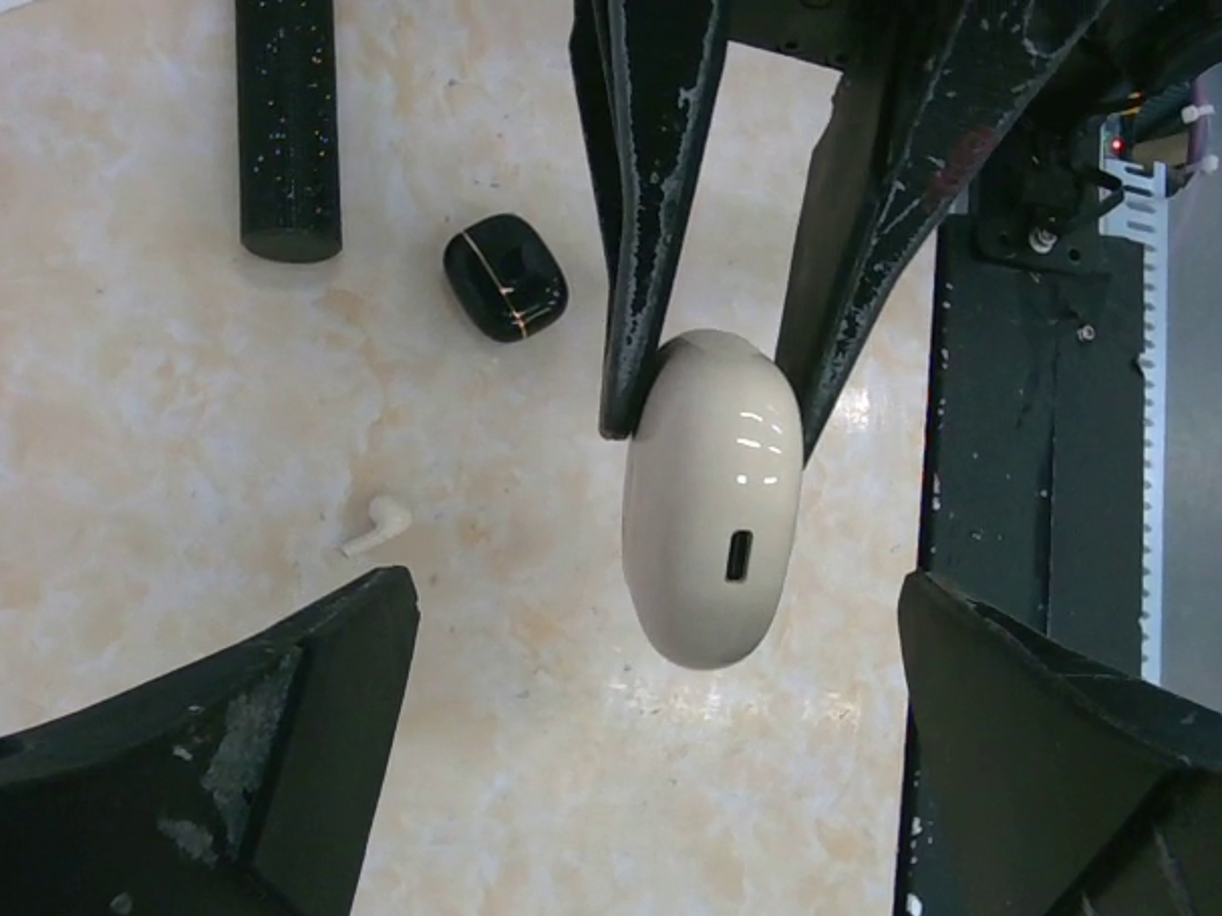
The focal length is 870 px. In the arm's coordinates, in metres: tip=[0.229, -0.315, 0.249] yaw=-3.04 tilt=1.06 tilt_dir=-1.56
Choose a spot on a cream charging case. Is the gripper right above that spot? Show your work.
Cream charging case: pixel (715, 443)
Where the gripper would land: (650, 596)
Offset right in the image ≈ 0.005 m
Offset up in the image ≈ 0.020 m
Image right, in the arm's axes = (cos(yaw), sin(yaw)) = (cos(-3.04), sin(-3.04)) = (-0.995, -0.101)
Image up, in the arm's axes = (-sin(yaw), cos(yaw)) = (0.101, -0.995)
Move = offset right × image right + offset up × image up = 0.005 × (-0.995, -0.101) + 0.020 × (0.101, -0.995) = (-0.003, -0.020) m
Target = tip + move = (0.229, -0.315) + (-0.003, -0.020) = (0.226, -0.335) m
Length of the move = √((-0.003)² + (-0.020)²) = 0.02022 m
Lined up (within 0.02 m)? 0.02022 ≥ 0.02, so no
